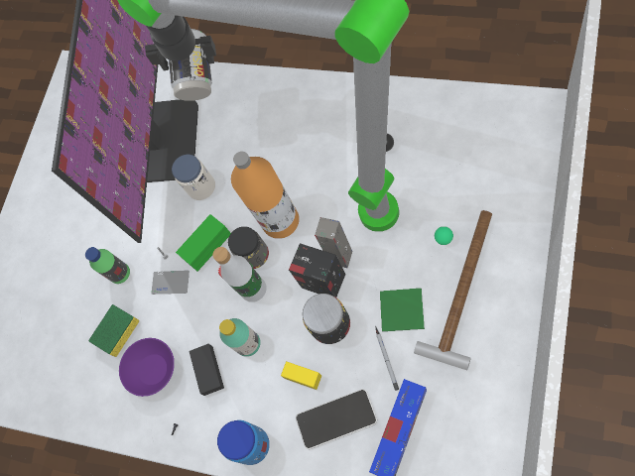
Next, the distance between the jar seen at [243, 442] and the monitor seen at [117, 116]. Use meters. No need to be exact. ~0.7 m
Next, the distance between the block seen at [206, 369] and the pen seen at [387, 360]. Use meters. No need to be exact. ~0.4 m
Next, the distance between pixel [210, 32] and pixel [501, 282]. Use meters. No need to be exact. ~1.7 m
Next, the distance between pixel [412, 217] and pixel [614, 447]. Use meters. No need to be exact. ~0.9 m
